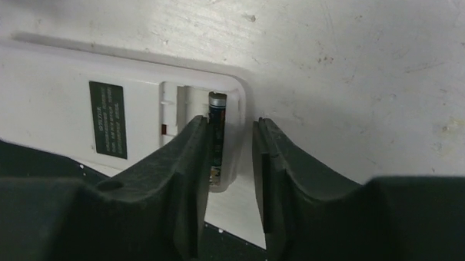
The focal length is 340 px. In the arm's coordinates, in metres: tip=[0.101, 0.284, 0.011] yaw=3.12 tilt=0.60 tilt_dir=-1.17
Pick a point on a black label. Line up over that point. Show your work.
Black label: pixel (106, 94)
Going straight down, the gripper lands at: (232, 122)
Error right in the picture ≈ -0.054 m
Error up in the picture ≈ 0.013 m
Picture right, in the arm's axes = (cos(yaw), sin(yaw)) = (cos(3.12), sin(3.12)) = (-1.000, 0.022)
Picture up, in the arm's axes = (-sin(yaw), cos(yaw)) = (-0.022, -1.000)
Move = error right × picture right + error up × picture up = -0.054 × (-1.000, 0.022) + 0.013 × (-0.022, -1.000) = (0.054, -0.014) m
Goal = tip + move = (0.101, 0.284) + (0.054, -0.014) = (0.155, 0.270) m
Distance to move = √(0.054² + (-0.014)²) = 0.056 m
Already lined up (within 0.02 m)? 0.056 ≥ 0.02, so no
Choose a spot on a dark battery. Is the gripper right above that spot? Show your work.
Dark battery: pixel (217, 97)
Going straight down, the gripper lands at: (232, 122)
Error right in the picture ≈ -0.003 m
Error up in the picture ≈ 0.015 m
Picture right, in the arm's axes = (cos(yaw), sin(yaw)) = (cos(3.12), sin(3.12)) = (-1.000, 0.022)
Picture up, in the arm's axes = (-sin(yaw), cos(yaw)) = (-0.022, -1.000)
Move = error right × picture right + error up × picture up = -0.003 × (-1.000, 0.022) + 0.015 × (-0.022, -1.000) = (0.003, -0.015) m
Goal = tip + move = (0.101, 0.284) + (0.003, -0.015) = (0.104, 0.269) m
Distance to move = √(0.003² + (-0.015)²) = 0.015 m
Lined up (within 0.02 m)? 0.015 < 0.02, so yes
